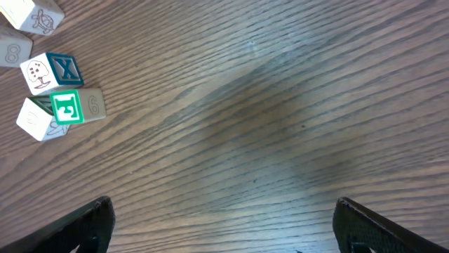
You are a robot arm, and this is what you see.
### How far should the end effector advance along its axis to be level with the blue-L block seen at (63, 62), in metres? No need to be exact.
Close to 0.14 m.

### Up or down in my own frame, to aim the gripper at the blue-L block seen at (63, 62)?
You'd move up.

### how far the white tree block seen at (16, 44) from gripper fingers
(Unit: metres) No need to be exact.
Distance is 0.25 m.

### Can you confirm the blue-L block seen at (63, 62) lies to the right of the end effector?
No.

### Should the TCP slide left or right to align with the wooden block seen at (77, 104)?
My answer: left.

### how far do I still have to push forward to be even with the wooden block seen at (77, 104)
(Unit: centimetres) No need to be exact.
Close to 11 cm.

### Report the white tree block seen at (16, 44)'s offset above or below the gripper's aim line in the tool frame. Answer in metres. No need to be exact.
It's 0.05 m up.

